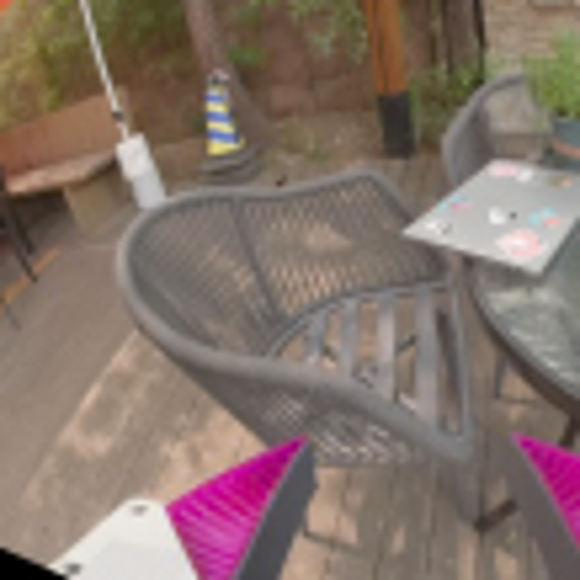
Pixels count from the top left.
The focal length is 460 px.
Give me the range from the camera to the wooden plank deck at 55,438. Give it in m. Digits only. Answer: 1.50
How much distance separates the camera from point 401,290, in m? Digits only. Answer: 1.03
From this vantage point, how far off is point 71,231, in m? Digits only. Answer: 3.11
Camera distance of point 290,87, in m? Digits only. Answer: 3.46
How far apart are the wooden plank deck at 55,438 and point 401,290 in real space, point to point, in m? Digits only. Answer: 1.37
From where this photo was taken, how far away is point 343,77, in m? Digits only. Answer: 3.25
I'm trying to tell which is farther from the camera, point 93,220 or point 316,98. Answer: point 316,98
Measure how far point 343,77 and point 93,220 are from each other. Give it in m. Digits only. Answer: 2.10
